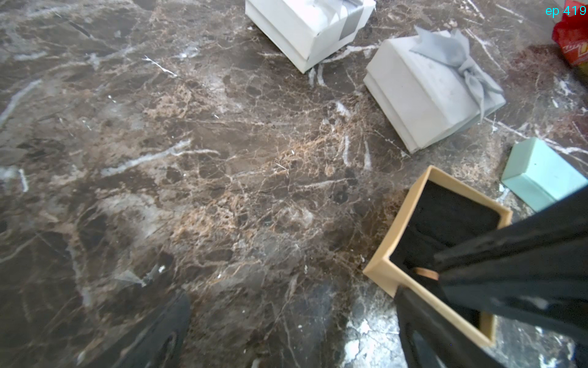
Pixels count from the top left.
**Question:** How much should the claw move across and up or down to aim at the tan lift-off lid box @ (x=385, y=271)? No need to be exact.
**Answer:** right 5 centimetres and up 1 centimetre

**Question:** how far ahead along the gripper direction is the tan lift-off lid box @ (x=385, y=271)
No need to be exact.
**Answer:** 1 centimetre

